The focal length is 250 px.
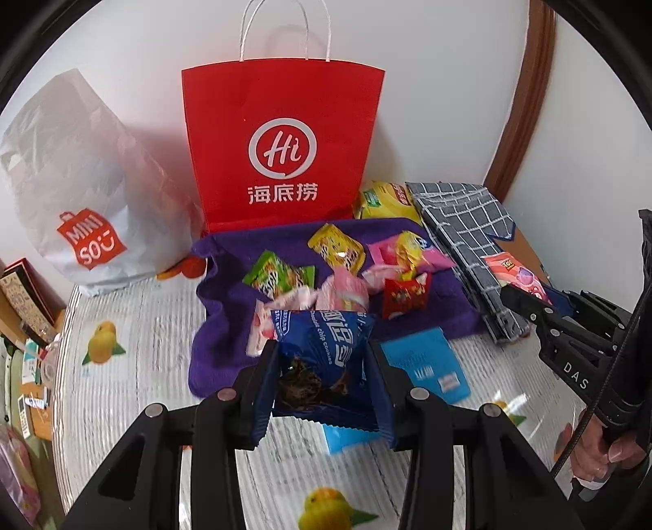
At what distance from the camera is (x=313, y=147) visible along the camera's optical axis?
0.278 m

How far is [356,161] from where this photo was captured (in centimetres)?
30.5

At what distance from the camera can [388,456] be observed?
0.208 meters

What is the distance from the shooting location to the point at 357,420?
0.101 metres

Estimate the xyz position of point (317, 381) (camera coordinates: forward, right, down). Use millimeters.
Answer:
(103, -2, 42)

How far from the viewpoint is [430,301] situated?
0.333 metres

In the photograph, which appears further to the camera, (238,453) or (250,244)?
(250,244)

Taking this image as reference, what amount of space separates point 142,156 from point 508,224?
67.2 cm

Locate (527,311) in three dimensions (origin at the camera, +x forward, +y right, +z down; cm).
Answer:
(13.2, 14.4, 2.0)

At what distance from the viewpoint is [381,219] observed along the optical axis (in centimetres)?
39.6

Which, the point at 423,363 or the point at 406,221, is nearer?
the point at 423,363

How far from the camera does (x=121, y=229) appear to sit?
8.82 inches

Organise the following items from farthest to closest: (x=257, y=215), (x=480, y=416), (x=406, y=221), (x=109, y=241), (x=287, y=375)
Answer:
(x=406, y=221) → (x=257, y=215) → (x=109, y=241) → (x=287, y=375) → (x=480, y=416)

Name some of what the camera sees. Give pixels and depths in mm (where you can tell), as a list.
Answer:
- blue chocolate chip cookie packet (326, 351): 107 mm
- red paper bag (281, 147): 268 mm
- fruit-print tablecloth (122, 391): 206 mm
- purple cloth (228, 294): 304 mm
- white Miniso plastic bag (82, 204)

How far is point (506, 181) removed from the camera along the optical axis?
50.2 cm

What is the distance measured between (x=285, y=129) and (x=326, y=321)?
24.2 centimetres

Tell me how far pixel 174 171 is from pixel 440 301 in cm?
46.3

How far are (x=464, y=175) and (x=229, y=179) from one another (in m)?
0.560
